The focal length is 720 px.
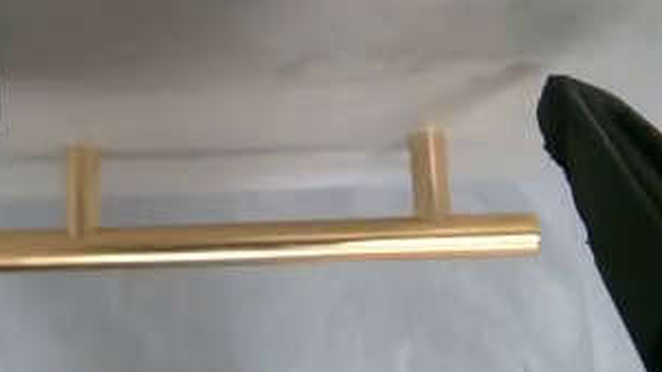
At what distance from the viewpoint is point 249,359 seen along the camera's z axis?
0.59 metres

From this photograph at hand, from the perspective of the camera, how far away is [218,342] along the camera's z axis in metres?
0.59

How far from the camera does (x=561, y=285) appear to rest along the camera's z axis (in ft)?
2.05

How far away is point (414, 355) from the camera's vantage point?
1.980 feet

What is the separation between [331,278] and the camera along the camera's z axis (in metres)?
0.60

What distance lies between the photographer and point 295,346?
1.947 feet

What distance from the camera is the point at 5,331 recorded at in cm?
57.5

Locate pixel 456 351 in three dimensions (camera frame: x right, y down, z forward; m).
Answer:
(0.096, 0.129, 0.608)

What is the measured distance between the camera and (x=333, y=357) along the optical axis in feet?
1.96

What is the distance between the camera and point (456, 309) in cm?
61.2
